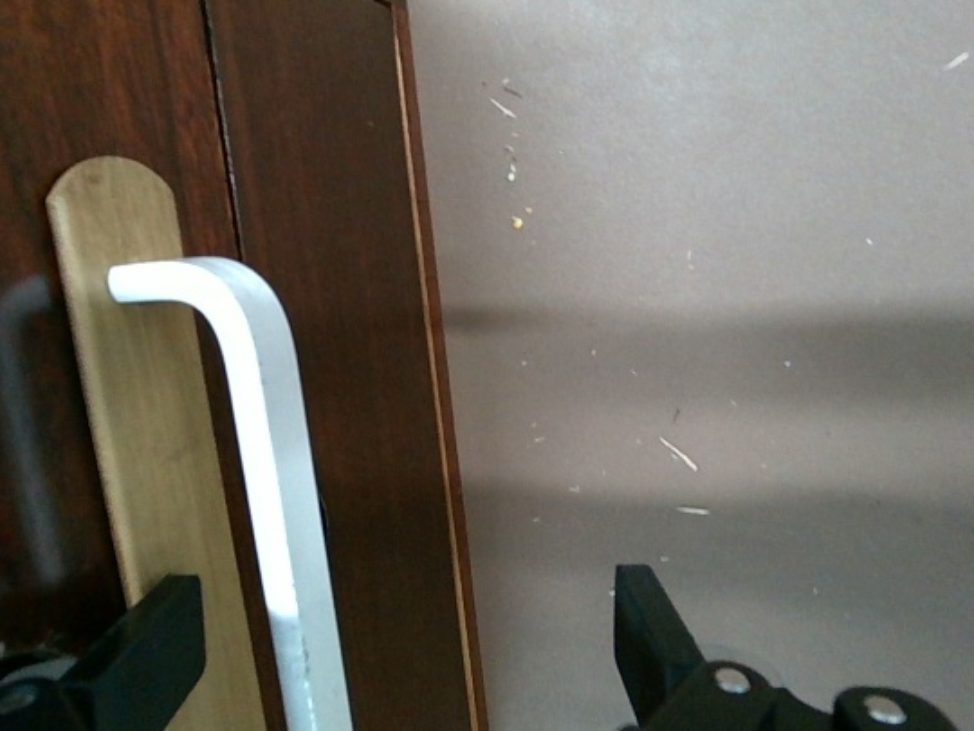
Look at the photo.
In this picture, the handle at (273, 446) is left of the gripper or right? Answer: Left.
